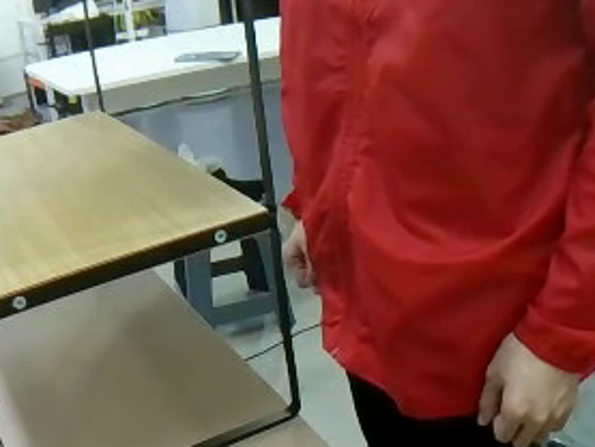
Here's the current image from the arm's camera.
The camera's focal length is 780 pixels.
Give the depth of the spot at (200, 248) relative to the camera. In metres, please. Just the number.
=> 0.475
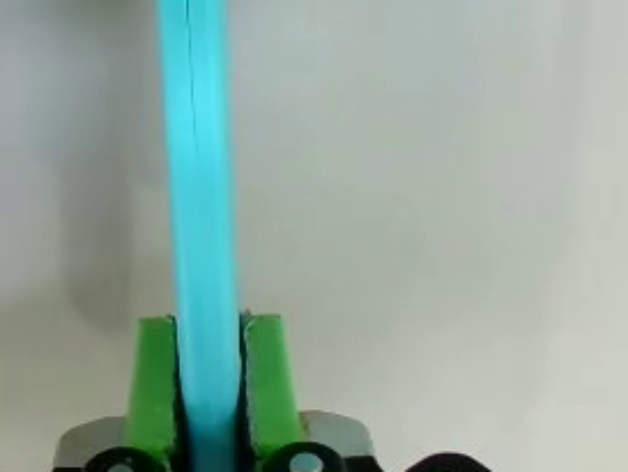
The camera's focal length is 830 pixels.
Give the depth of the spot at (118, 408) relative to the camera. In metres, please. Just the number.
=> 0.209
